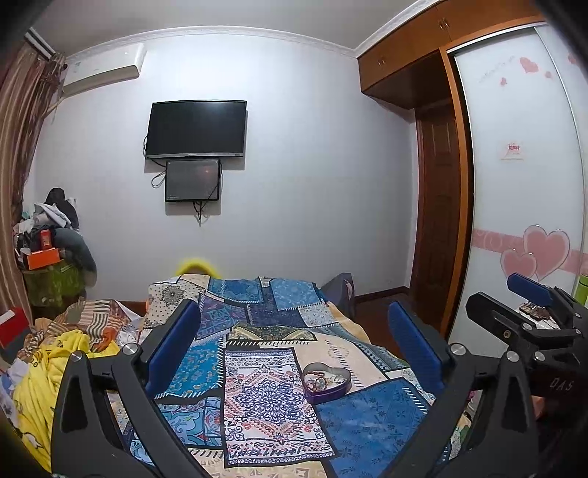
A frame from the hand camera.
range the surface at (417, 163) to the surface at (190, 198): 2.14 meters
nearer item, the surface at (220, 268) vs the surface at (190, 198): The surface at (190, 198)
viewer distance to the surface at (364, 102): 1.79 meters
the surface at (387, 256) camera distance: 2.13 meters
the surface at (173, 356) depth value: 0.08 meters
